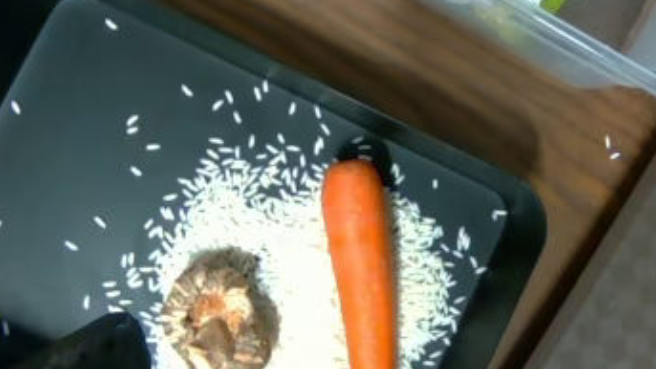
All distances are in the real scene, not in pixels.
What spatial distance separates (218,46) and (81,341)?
0.242 meters

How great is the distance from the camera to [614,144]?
0.314 meters

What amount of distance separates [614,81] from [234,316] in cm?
20.3

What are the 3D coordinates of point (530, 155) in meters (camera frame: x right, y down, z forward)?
(0.107, -0.015, 0.317)

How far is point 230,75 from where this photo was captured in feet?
1.052

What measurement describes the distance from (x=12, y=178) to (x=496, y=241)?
23.9 centimetres

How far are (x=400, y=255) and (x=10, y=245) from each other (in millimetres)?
187

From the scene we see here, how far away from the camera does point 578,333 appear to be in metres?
0.318

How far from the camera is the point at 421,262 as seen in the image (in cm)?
32.1

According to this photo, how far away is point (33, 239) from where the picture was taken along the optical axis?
33.1cm

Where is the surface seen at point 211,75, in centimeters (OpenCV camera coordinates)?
(-5.7, -5.5, 32.1)

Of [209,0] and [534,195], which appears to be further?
[209,0]

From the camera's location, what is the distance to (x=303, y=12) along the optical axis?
0.320 m

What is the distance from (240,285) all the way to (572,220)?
0.564ft

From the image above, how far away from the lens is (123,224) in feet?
1.075

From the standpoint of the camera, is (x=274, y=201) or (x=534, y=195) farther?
(x=274, y=201)

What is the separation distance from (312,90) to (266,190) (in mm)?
55

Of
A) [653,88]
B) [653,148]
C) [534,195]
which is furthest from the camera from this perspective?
[653,148]

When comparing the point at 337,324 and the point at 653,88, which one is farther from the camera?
the point at 337,324

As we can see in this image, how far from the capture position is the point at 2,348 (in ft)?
1.096

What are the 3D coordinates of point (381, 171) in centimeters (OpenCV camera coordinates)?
(2.8, -0.7, 31.9)

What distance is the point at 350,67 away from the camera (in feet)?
1.052

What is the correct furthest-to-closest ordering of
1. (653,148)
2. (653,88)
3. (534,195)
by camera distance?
1. (653,148)
2. (534,195)
3. (653,88)
